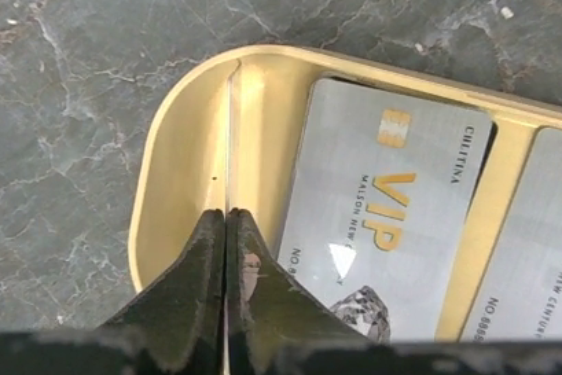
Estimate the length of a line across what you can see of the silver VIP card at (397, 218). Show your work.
Actual size ≈ 5.3 cm
Endpoints: (292, 195), (459, 232)
Size in pixels = sqrt((459 - 292)^2 + (232 - 195)^2) = 171 px
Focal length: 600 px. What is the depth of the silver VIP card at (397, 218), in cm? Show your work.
Depth = focal length * actual size / size in pixels = 600 * 5.3 / 171 = 18.6 cm
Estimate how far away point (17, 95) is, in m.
0.238
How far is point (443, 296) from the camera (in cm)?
18.8
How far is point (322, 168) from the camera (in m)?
0.191
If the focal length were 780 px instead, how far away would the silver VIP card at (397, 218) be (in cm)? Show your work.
Depth = focal length * actual size / size in pixels = 780 * 5.3 / 171 = 24.2 cm
